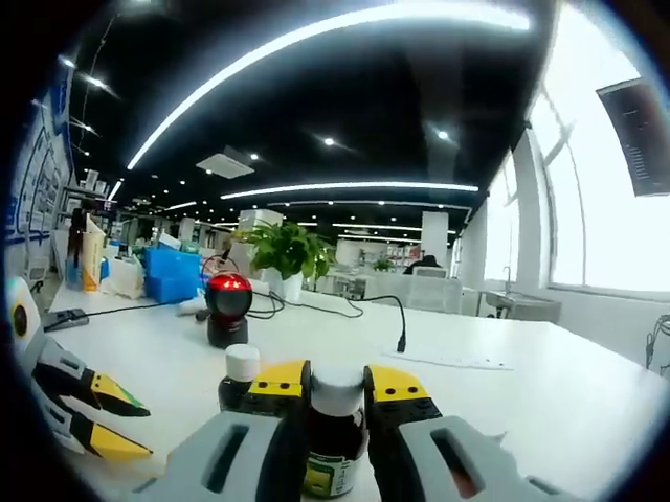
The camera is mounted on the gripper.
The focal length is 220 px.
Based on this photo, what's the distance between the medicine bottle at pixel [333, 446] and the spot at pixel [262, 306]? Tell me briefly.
~0.676 m
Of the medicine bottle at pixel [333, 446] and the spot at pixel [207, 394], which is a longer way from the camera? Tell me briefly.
Looks like the spot at pixel [207, 394].
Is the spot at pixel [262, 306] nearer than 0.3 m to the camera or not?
No
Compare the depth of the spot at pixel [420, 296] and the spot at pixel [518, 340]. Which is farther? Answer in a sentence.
The spot at pixel [420, 296], it's more distant.
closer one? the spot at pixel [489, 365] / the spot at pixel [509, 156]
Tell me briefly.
Looks like the spot at pixel [489, 365].
